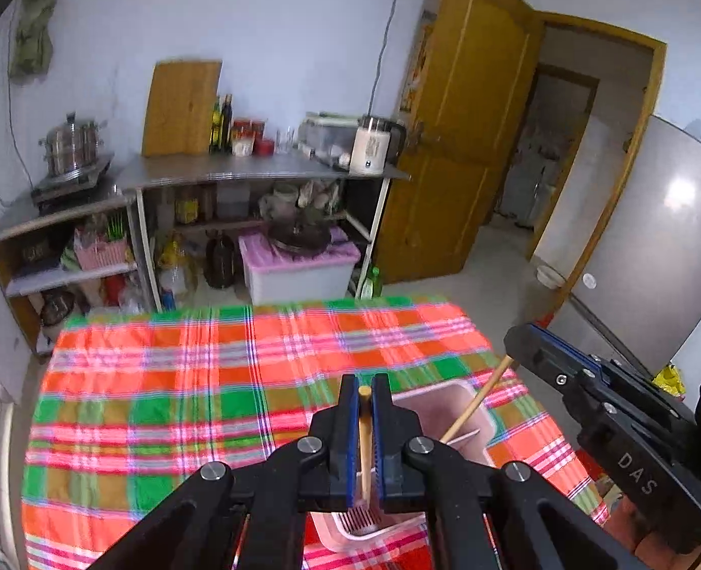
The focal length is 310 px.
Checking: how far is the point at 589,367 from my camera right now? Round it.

The camera is 0.11 m from the point at 589,367.

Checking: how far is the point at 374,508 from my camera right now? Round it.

The camera is 0.26 m from the point at 374,508.

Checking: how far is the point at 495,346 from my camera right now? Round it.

The camera is 1.60 m from the point at 495,346.

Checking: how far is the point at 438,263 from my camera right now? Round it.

The camera is 1.99 m from the point at 438,263.

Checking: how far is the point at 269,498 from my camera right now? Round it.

The camera is 0.06 m from the point at 269,498.

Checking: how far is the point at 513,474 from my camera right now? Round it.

The camera is 0.06 m from the point at 513,474.

